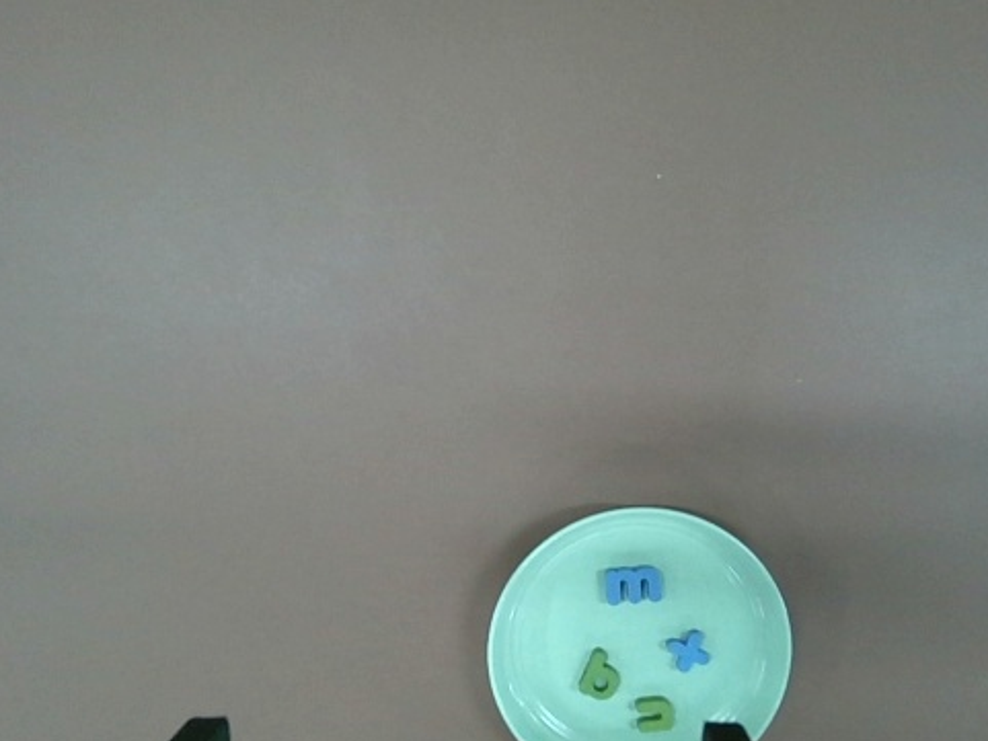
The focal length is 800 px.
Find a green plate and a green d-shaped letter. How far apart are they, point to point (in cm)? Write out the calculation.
Green plate: pixel (639, 631), depth ≈ 54.6 cm
Green d-shaped letter: pixel (598, 682), depth ≈ 54.9 cm
Gap in the image plane ≈ 4.6 cm
Depth gap = 54.9 - 54.6 = 0.3 cm
Straight-line distance = sqrt(gap in the image plane^2 + depth gap^2) = sqrt(4.6^2 + 0.3^2) = 4.6 cm
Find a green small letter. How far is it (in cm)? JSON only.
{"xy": [658, 709], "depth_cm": 54.8}
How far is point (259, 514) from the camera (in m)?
0.539
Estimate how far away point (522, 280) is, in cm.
51.5
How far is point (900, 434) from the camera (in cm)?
53.0
